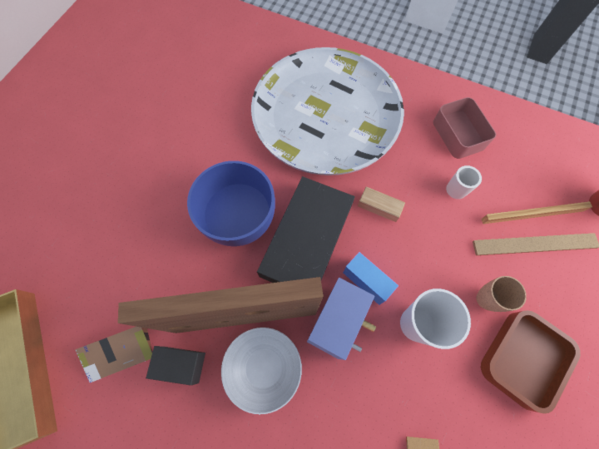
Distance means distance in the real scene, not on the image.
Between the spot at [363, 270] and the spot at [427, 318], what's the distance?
~124 mm.
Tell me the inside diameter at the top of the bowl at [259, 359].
~106 mm.
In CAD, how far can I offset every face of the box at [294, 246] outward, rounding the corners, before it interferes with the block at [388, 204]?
~9 mm.
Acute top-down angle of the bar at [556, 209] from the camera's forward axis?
~83 degrees.
